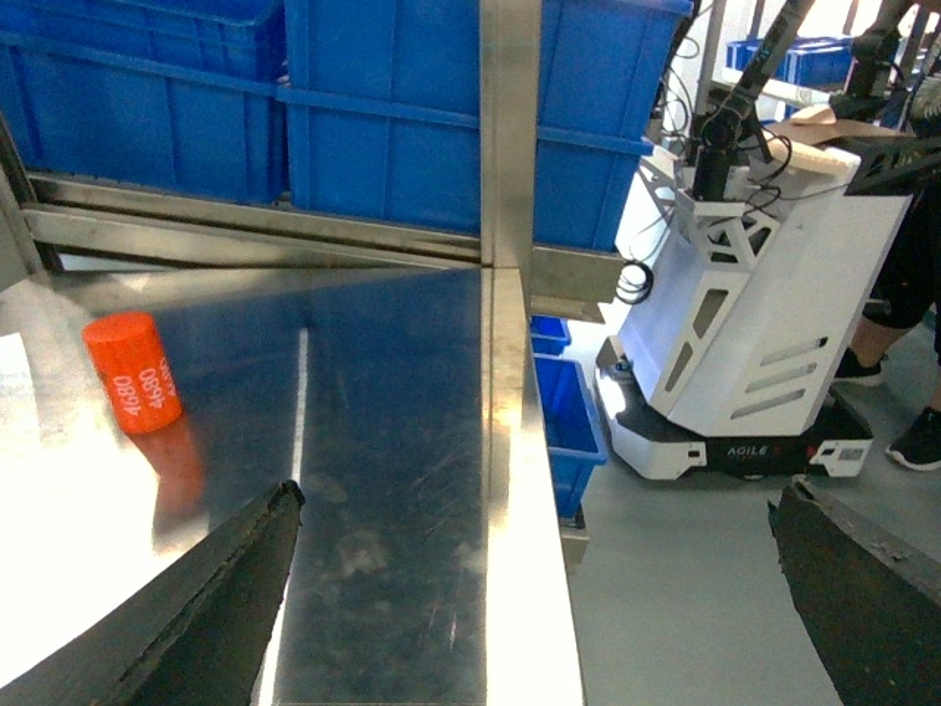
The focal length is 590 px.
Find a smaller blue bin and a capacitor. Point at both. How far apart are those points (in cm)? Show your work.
Smaller blue bin: at (569, 412), depth ~ 129.3 cm
Capacitor: at (122, 341), depth ~ 41.8 cm
Difference across the image ~ 46.5 cm
Depth difference = 129.3 - 41.8 = 87.5 cm
Straight-line distance = sqrt(difference across the image**2 + depth difference**2) = sqrt(46.5**2 + 87.5**2) = 99.1 cm
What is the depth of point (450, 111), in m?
0.74
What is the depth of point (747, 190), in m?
1.16
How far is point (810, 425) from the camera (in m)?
1.49
